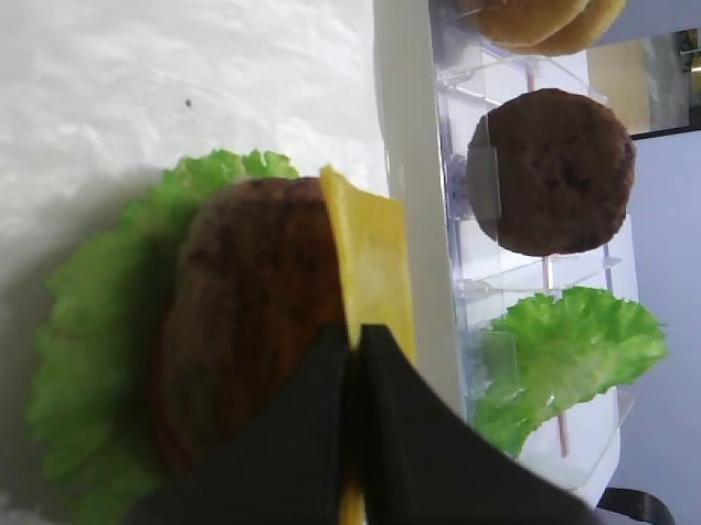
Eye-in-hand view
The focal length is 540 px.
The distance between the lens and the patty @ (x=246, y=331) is 5 in.
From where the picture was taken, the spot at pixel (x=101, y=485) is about 5 in away.
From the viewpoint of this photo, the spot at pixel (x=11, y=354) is 5 in away.
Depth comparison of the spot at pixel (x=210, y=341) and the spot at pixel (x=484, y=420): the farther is the spot at pixel (x=484, y=420).
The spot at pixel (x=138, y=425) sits 5 in from the camera.
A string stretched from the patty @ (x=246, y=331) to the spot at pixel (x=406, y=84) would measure 7 in.
